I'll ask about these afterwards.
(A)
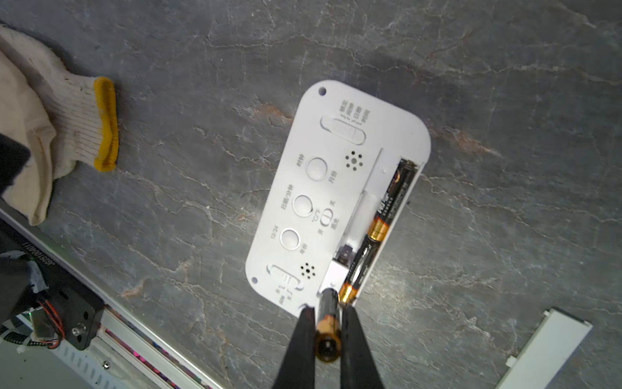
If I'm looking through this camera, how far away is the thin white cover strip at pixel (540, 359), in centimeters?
17.1 cm
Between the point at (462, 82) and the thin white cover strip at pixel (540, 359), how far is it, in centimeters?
18.6 cm
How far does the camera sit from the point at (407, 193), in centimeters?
13.3 cm
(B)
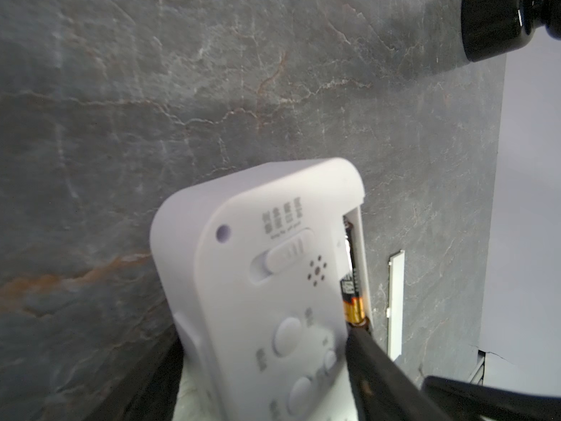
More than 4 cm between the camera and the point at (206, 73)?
Yes
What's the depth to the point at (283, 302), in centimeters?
7.0 cm
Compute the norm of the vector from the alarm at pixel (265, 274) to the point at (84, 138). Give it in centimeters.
7.2 cm
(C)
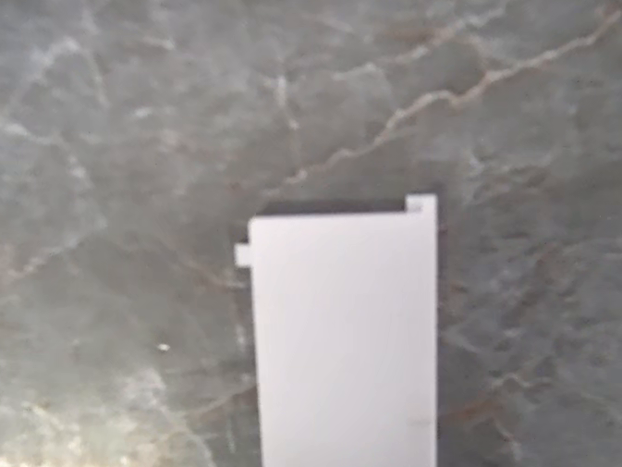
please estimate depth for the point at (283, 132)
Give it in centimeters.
8.4 cm
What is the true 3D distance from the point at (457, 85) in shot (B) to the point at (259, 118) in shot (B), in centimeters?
32.1 cm
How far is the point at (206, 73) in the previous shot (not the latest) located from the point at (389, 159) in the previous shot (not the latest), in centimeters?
16.8 cm
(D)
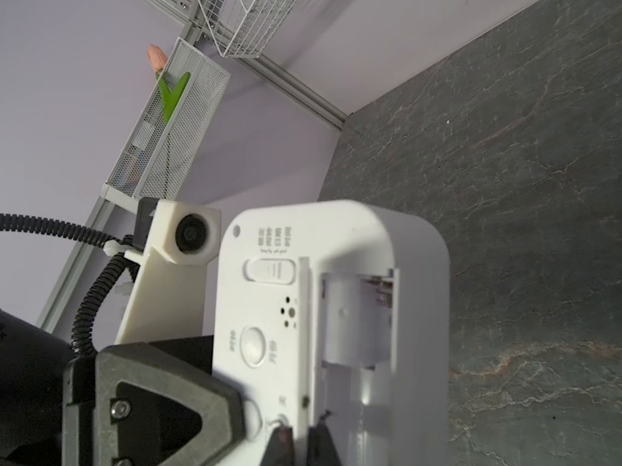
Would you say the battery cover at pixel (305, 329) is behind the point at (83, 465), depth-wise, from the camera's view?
No
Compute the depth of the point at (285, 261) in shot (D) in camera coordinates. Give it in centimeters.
10.8 cm
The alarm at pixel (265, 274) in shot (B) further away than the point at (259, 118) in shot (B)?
No
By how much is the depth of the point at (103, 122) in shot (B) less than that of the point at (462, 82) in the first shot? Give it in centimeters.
7.4 cm
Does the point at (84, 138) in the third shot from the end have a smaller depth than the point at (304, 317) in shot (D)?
Yes
